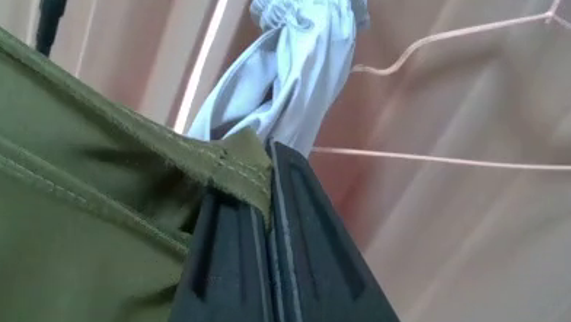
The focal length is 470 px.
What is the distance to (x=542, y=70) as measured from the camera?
583mm

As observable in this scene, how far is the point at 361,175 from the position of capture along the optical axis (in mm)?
700

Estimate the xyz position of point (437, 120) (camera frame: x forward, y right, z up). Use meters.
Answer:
(0.641, 0.195, 0.052)

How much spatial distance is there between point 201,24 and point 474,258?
511 mm

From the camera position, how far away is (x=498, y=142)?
621mm

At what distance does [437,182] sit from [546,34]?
8.42 inches

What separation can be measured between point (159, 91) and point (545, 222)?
566 mm

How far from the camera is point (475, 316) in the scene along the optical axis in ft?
2.264

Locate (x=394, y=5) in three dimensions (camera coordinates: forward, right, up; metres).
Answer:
(0.604, 0.131, 0.190)

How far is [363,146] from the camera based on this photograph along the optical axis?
0.686 m

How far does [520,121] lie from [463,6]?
0.154m

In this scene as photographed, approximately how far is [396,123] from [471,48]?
125 mm

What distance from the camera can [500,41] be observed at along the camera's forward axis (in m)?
0.592

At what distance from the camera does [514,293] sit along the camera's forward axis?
0.661 metres

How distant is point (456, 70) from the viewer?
2.022 feet

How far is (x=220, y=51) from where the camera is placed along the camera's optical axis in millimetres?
697

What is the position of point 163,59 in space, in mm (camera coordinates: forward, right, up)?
(708, -185, 155)

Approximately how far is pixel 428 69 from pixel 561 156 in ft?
0.605
